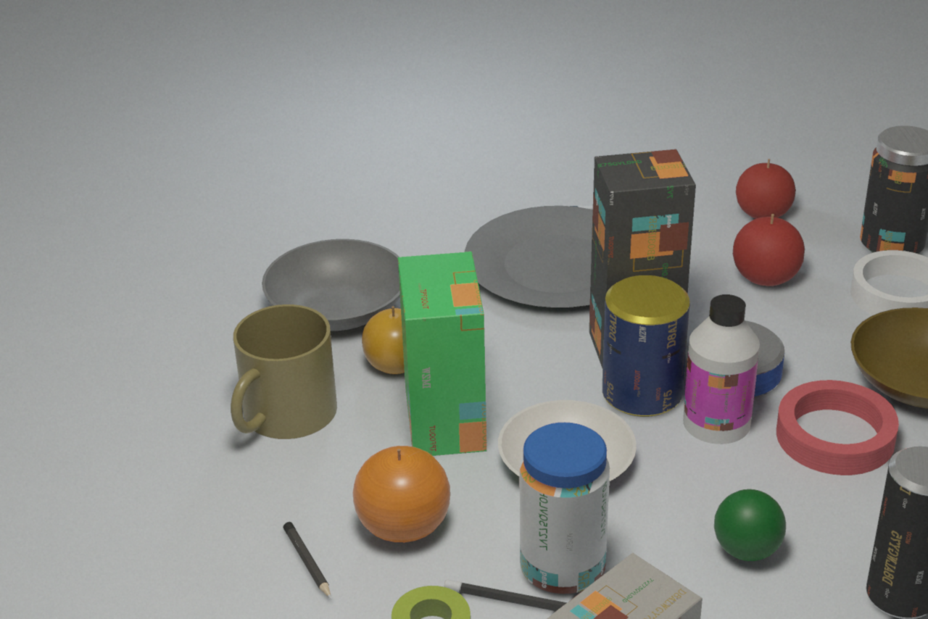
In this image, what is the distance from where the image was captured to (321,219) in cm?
163.0

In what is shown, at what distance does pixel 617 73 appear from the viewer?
1.909 meters

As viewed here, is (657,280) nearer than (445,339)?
No

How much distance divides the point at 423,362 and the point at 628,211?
0.227 meters

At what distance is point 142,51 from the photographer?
200.0 centimetres

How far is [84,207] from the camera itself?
5.458ft

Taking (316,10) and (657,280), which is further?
(316,10)

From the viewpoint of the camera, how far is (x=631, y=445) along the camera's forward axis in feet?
4.179

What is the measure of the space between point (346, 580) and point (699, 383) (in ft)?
1.143

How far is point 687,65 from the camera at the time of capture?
6.311ft

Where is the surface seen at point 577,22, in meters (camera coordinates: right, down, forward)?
(0.157, -0.398, 2.043)

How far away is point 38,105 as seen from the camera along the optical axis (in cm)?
187.4

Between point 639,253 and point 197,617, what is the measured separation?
49.5 cm

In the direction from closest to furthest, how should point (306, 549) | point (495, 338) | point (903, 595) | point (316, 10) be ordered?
1. point (903, 595)
2. point (306, 549)
3. point (495, 338)
4. point (316, 10)

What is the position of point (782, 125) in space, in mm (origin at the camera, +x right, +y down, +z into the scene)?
(385, -222, 1783)

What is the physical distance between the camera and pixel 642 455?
1.293 meters

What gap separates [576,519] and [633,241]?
12.02 inches
